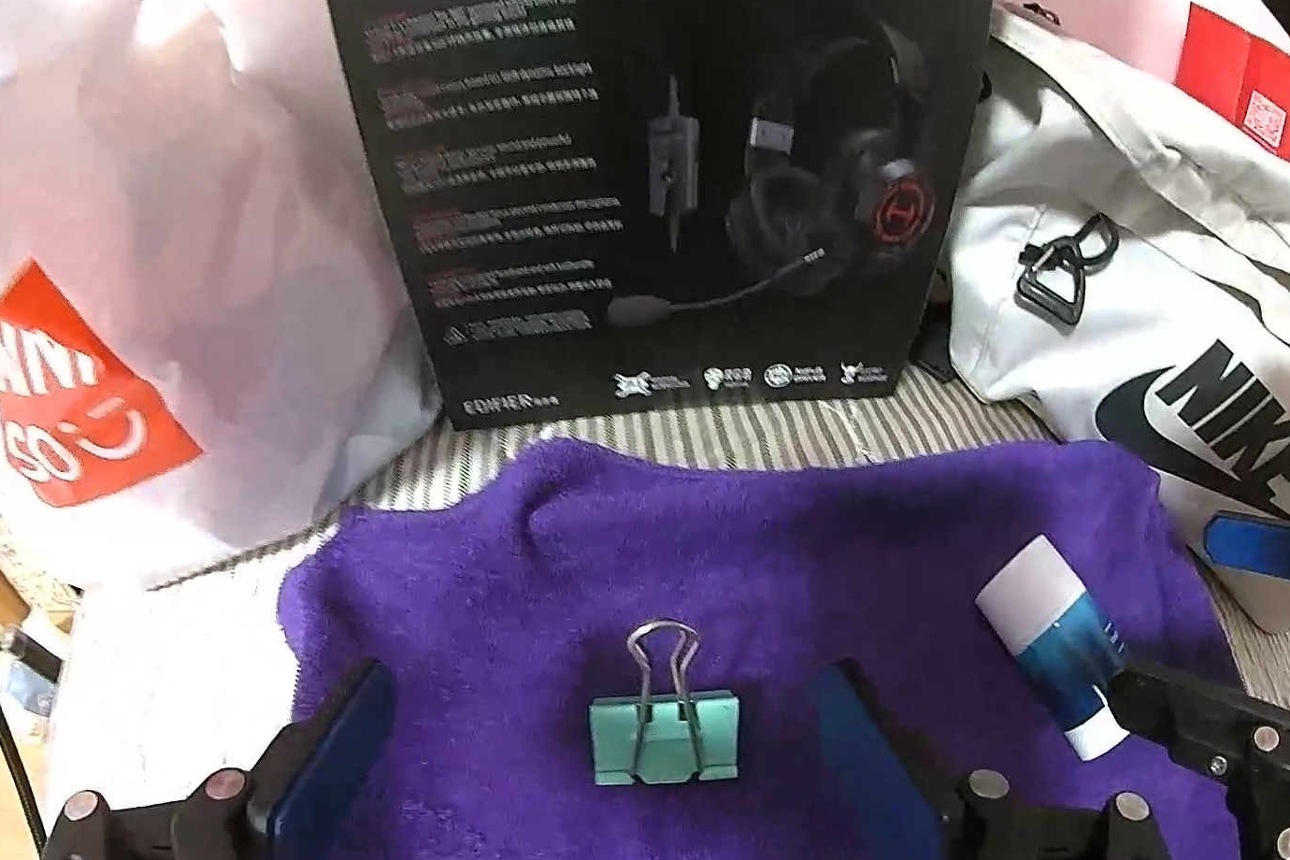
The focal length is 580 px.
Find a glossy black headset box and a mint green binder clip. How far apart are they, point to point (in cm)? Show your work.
Glossy black headset box: at (664, 114), depth ≈ 14.4 cm
Mint green binder clip: at (669, 738), depth ≈ 15.1 cm
Gap across the image ≈ 18.4 cm
Depth gap = 15.1 − 14.4 = 0.7 cm
Distance = √(gap across the image² + depth gap²) = √(18.4² + 0.7²) = 18.4 cm
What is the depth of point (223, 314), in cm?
12.9
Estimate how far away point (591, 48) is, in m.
0.12
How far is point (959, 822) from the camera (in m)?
0.06
